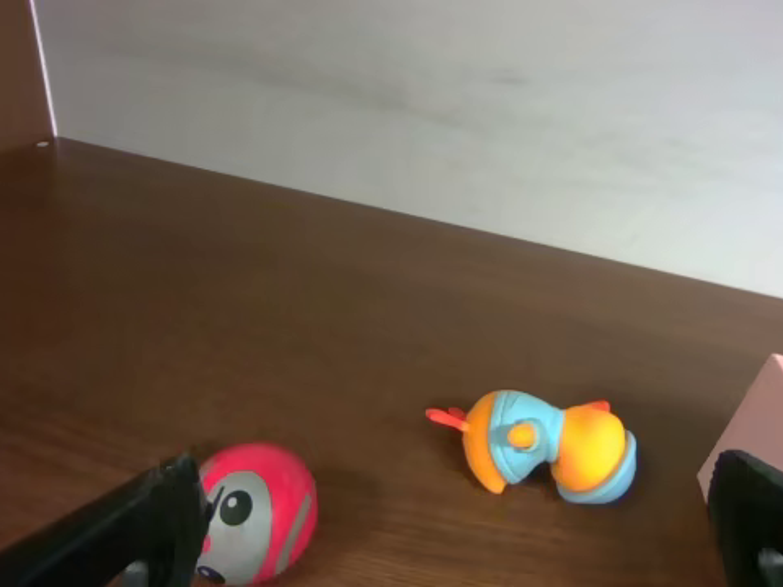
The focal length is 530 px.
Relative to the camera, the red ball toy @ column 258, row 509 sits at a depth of 21 centimetres.
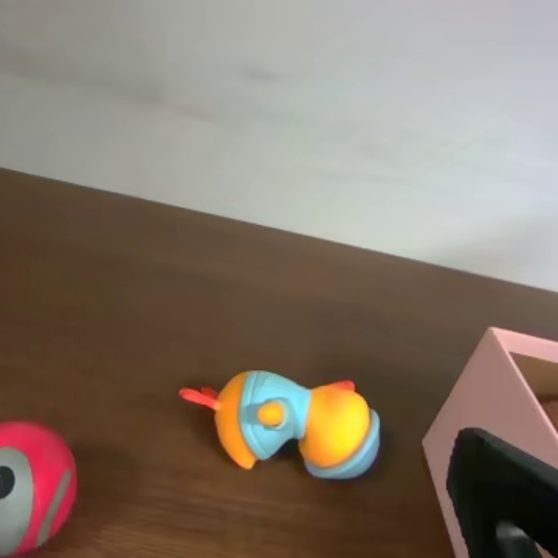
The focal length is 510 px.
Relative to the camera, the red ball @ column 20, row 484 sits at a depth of 21 centimetres.
